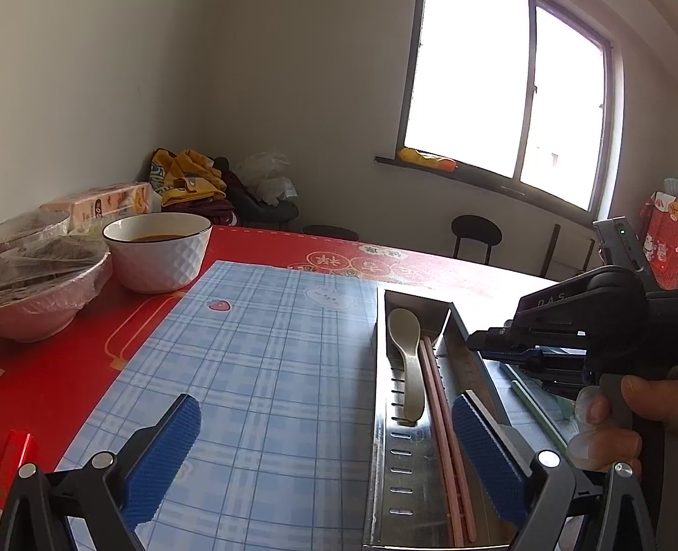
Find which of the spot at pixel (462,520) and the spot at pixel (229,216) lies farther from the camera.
the spot at pixel (229,216)
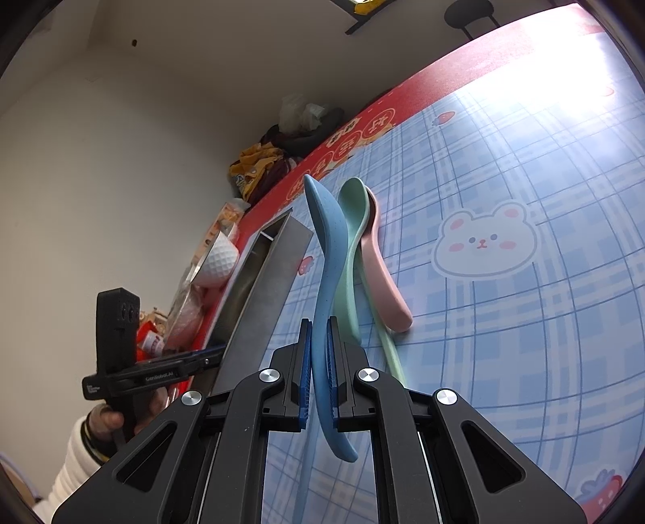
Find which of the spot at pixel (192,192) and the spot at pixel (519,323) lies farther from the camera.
the spot at pixel (192,192)
